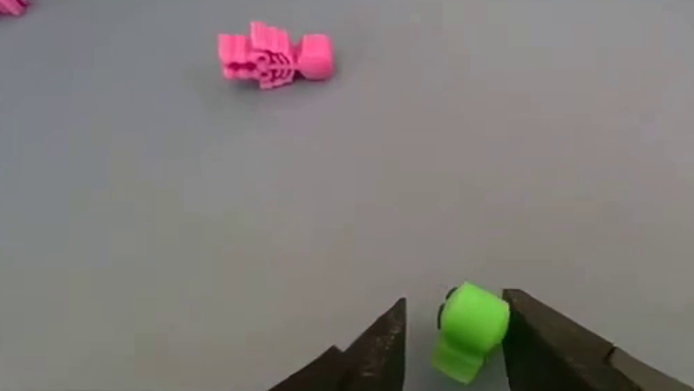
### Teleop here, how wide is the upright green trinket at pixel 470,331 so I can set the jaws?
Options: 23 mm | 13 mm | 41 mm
13 mm

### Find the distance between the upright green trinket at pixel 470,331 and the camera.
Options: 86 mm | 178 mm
86 mm

